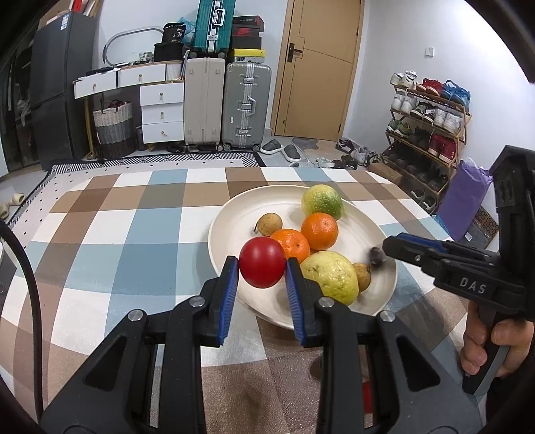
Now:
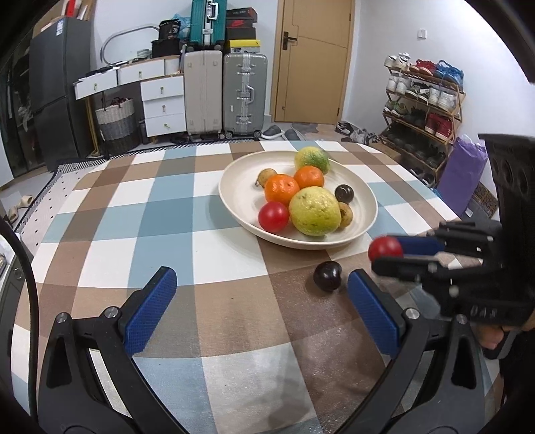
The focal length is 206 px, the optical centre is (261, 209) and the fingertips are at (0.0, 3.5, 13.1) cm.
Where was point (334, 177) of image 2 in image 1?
[347, 221]
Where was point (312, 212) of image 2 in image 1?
[326, 290]
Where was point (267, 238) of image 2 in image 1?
[269, 320]
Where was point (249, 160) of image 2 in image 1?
[249, 198]
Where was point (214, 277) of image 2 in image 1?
[204, 359]
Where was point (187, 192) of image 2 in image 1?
[171, 234]
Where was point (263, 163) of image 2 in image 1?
[265, 201]
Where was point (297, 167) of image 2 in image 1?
[305, 211]
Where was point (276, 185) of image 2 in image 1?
[282, 247]
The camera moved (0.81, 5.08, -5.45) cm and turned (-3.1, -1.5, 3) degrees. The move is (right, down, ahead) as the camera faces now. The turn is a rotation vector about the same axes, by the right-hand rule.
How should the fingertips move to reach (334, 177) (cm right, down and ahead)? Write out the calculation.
Match in image 1: (347, 221)
Lens distortion: too large to triangulate
Depth: about 33.5 cm
Right of the camera: about 12.4 cm
Down from the camera: about -5.6 cm
From the fingertips = (right, down, depth) - fingertips = (12.4, -5.6, 33.5) - (0.0, 3.5, 13.1) = (12.4, -9.1, 20.4) cm
Would the fingertips close on that exact spot? no
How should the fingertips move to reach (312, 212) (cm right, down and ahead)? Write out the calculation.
Match in image 1: (326, 290)
Lens distortion: too large to triangulate
Depth: about 20.5 cm
Right of the camera = (x - centre x) * depth / focal length = (312 - 261) * 20.5 / 206 = 5.1 cm
Down from the camera = (y - centre y) * depth / focal length = (212 - 209) * 20.5 / 206 = 0.3 cm
From the fingertips = (right, down, depth) - fingertips = (5.1, 0.3, 20.5) - (0.0, 3.5, 13.1) = (5.1, -3.2, 7.4) cm
Would the fingertips close on that exact spot? no
